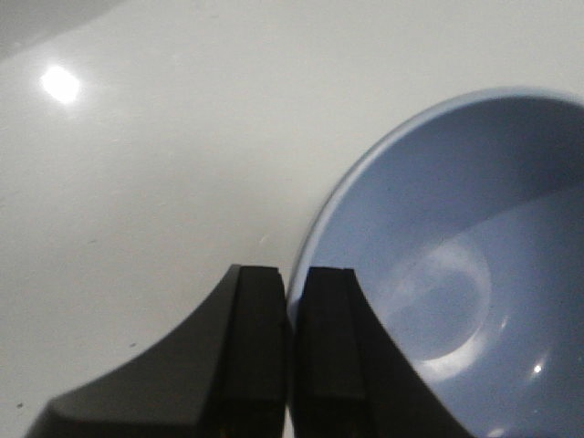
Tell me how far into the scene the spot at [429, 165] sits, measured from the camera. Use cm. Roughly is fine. 15
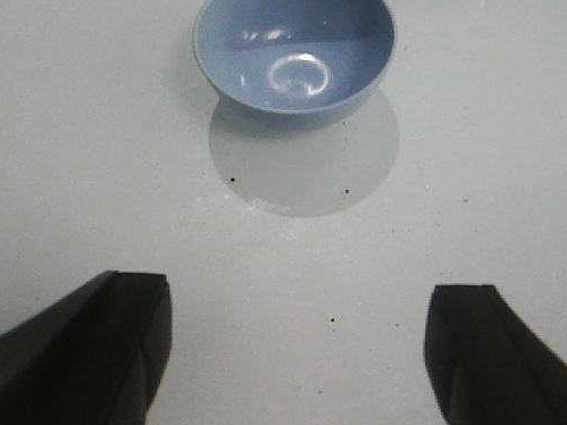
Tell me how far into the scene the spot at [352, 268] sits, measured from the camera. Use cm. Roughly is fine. 35
